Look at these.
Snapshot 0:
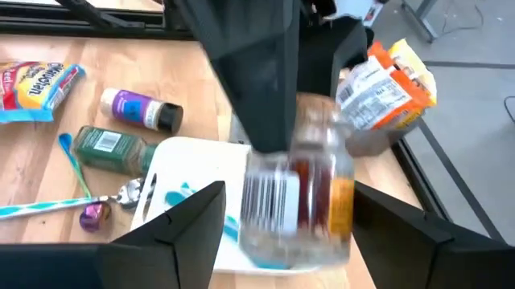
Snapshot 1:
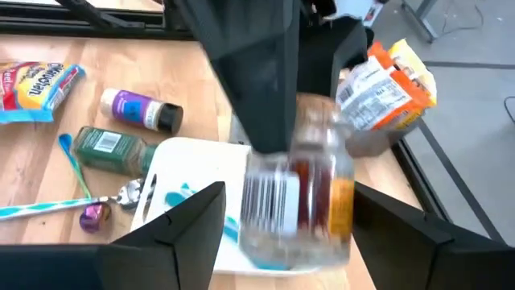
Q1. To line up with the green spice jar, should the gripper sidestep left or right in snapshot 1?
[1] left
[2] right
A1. 1

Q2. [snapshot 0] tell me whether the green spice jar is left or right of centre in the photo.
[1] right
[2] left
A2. 2

